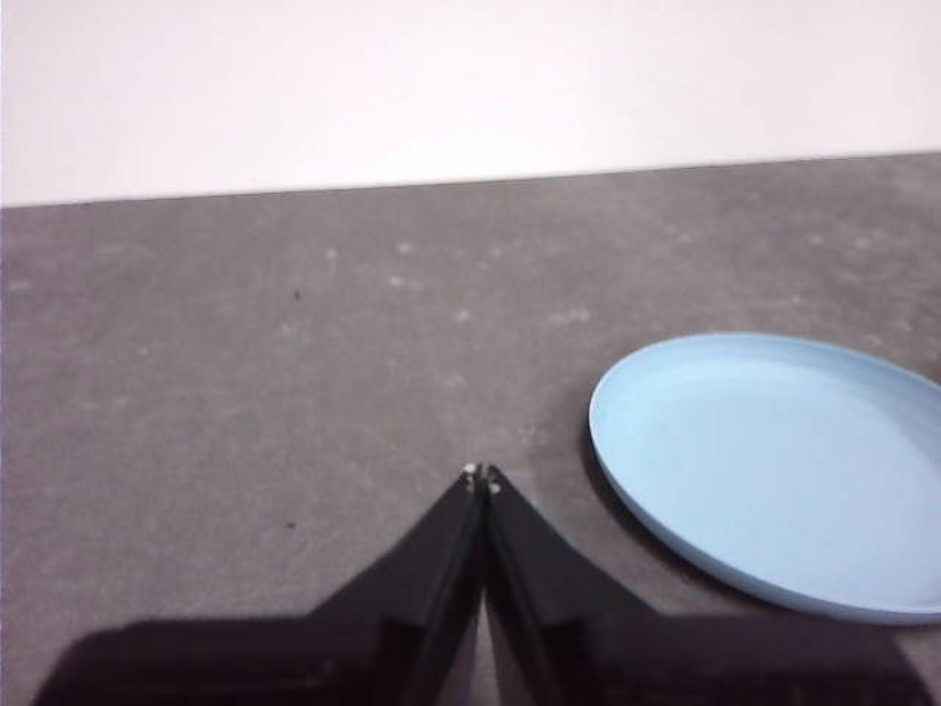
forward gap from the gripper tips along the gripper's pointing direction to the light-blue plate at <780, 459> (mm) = 176
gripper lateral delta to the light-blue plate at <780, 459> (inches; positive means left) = -5.8
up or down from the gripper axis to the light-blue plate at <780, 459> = down
